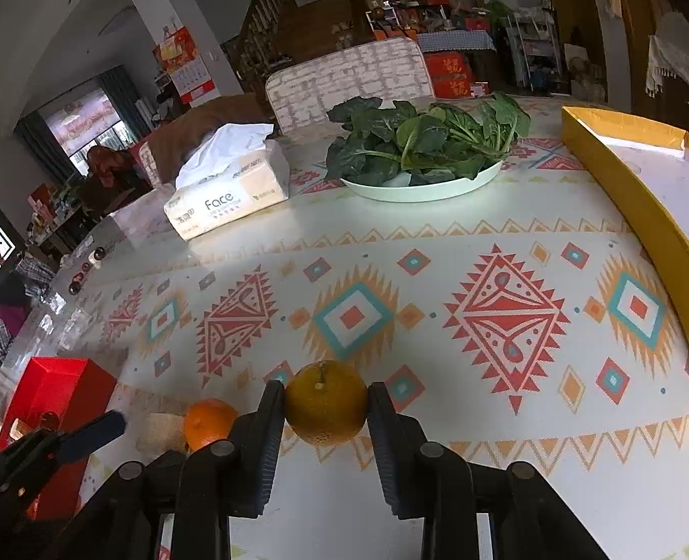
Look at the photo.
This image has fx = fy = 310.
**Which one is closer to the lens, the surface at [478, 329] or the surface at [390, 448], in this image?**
The surface at [390, 448] is closer to the camera.

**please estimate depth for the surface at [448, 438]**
About 12.0 cm.

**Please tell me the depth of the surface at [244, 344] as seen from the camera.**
It's roughly 19.7 cm from the lens.

